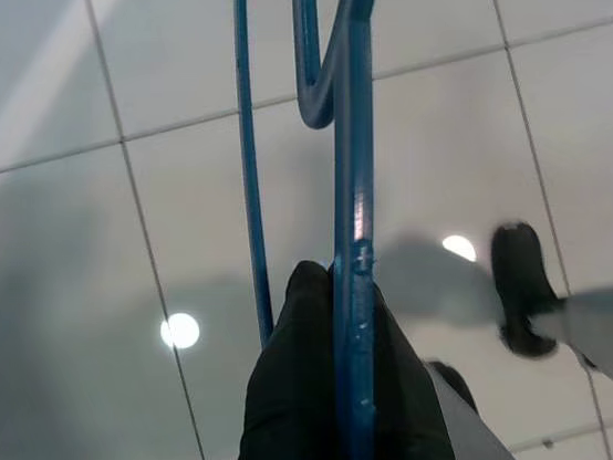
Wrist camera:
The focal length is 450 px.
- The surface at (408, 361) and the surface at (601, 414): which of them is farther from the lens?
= surface at (601, 414)
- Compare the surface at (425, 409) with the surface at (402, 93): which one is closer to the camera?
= surface at (425, 409)
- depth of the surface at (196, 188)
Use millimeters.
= 663
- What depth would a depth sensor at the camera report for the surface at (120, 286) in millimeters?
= 664
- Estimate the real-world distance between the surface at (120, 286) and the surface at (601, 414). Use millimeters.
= 743
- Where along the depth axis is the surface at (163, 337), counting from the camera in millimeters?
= 665
